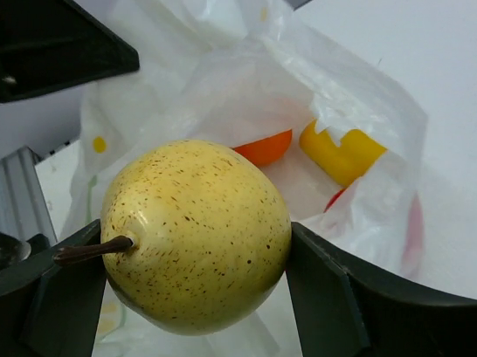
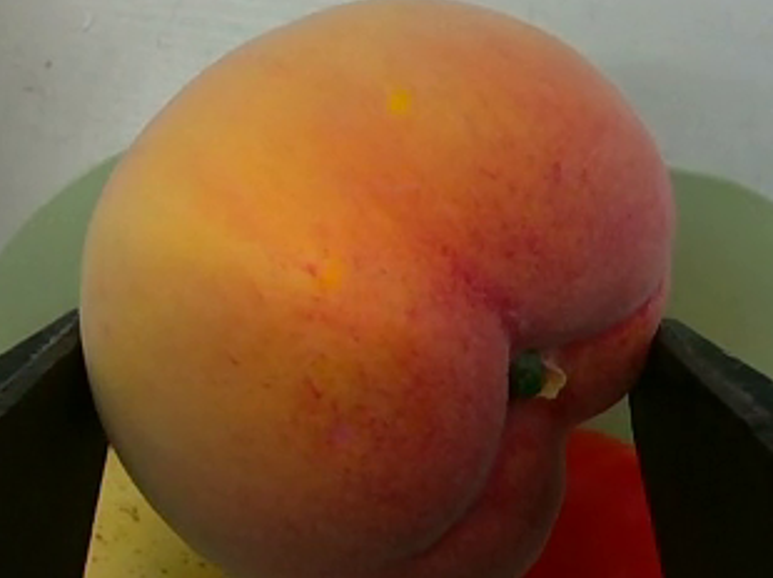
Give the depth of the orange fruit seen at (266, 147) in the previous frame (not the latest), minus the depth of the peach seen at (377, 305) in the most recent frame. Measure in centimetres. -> 28.2
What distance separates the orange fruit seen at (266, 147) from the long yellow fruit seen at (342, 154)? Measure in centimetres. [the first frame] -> 7.9
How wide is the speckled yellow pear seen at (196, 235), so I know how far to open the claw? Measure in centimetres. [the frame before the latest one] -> 6.6
